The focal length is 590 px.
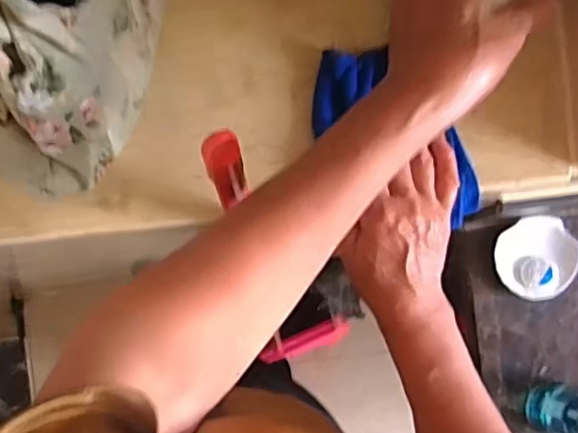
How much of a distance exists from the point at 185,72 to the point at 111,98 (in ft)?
0.255

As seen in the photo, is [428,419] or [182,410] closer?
[182,410]

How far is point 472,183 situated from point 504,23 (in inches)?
6.33

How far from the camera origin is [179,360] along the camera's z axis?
0.283 meters

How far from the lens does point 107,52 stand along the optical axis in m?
0.405

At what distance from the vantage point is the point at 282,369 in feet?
3.938

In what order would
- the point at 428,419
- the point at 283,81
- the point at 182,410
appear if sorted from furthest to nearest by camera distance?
the point at 283,81
the point at 428,419
the point at 182,410

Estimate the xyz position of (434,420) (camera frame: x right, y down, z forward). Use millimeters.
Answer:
(107, 152, 418)

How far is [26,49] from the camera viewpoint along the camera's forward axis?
1.125 ft

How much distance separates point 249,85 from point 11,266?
2.943 ft

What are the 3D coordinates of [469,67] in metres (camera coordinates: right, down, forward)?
(0.093, -0.074, 0.330)

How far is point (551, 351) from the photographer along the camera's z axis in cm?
66.7

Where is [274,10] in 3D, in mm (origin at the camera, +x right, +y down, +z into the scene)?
(-13, -154, 488)

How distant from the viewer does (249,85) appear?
48.0cm

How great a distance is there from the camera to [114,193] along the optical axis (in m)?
0.453

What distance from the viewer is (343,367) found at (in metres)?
1.162

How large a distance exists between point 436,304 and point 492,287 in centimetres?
24.7

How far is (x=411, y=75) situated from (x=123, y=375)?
217 mm

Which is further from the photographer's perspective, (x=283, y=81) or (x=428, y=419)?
(x=283, y=81)

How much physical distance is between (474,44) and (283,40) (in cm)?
18.8

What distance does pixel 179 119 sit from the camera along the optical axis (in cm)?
47.0

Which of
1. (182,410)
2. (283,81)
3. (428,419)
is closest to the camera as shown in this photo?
(182,410)
